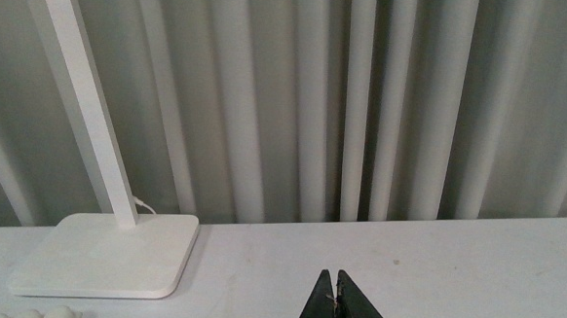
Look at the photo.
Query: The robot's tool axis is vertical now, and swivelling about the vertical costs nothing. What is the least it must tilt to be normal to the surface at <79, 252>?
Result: 0 degrees
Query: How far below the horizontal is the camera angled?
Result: 25 degrees
